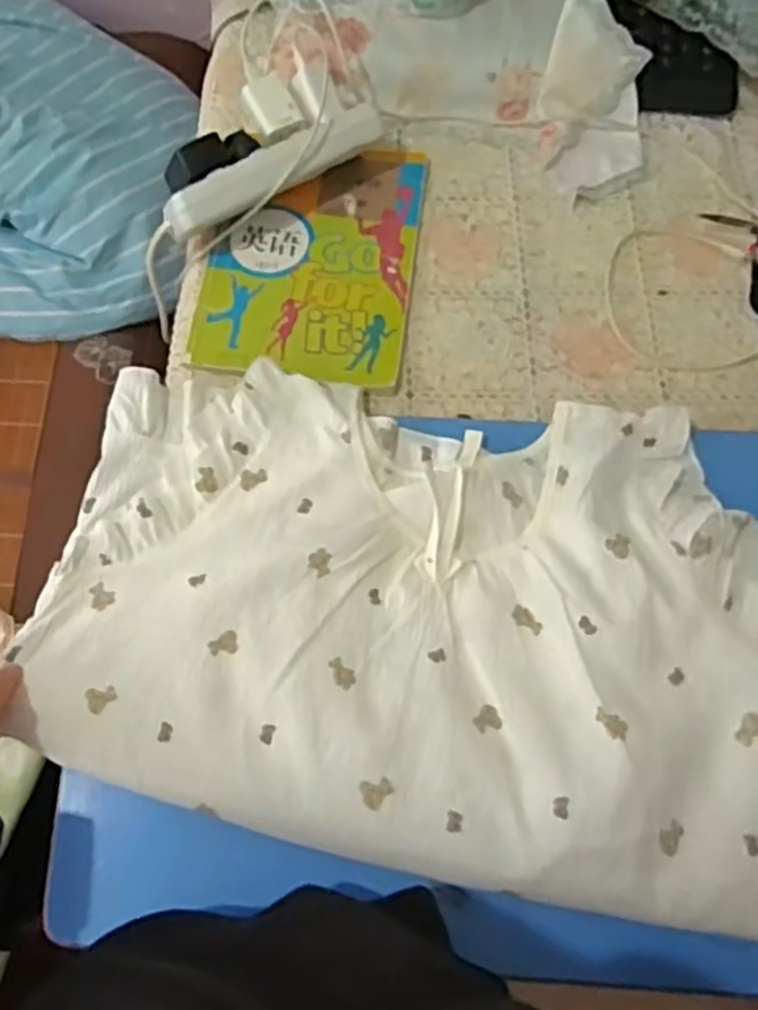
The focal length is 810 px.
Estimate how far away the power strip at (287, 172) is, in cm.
70.0
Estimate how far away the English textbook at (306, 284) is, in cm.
73.5
